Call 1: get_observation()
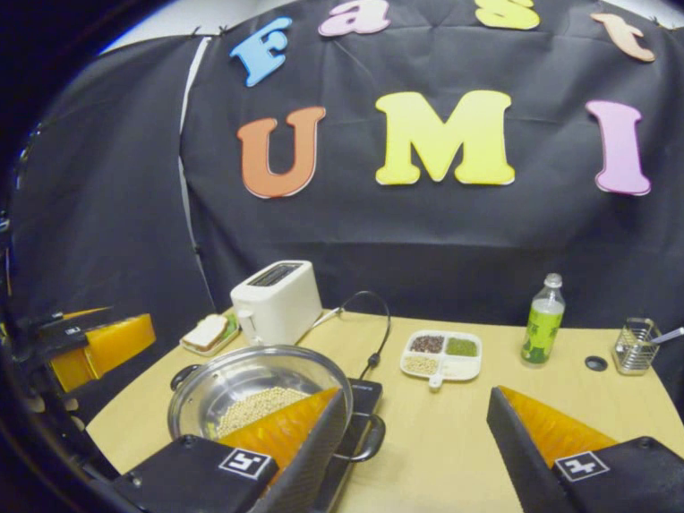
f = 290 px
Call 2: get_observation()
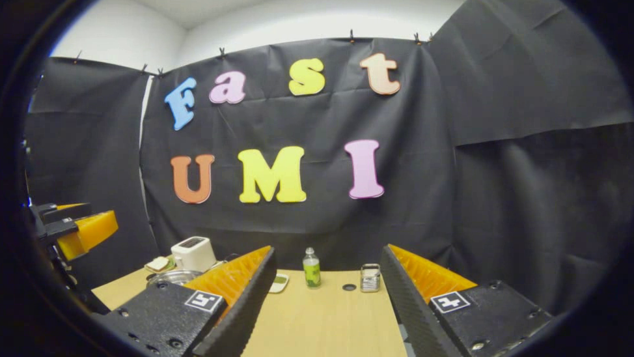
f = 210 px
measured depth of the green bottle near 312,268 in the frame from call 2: 71.2 cm.
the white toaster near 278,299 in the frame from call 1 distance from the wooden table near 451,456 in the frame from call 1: 45.3 cm.
